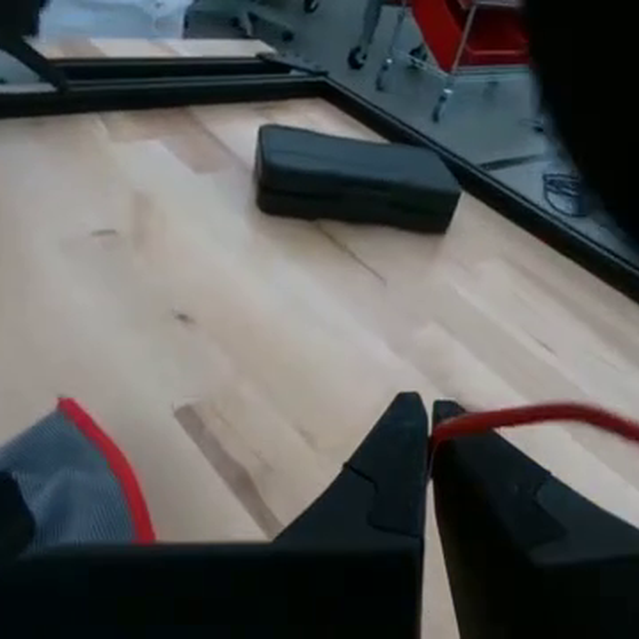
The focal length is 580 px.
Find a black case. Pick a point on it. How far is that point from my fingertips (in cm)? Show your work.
Where the fingertips would meet: pixel (432, 420), depth ≈ 10.9 cm
Black case: pixel (331, 178), depth ≈ 42.6 cm
Ahead = object depth - fingertip depth = 42.6 - 10.9 = 31.7 cm
Right of the fingertips ≈ -4.4 cm
Down from the fingertips ≈ -12.6 cm
Distance = √(ahead² + right² + down²) = √(31.7² + (-4.4)² + (-12.6)²) = 34.4 cm
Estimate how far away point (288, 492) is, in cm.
25.6
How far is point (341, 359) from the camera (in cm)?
33.1
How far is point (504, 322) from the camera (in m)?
0.400
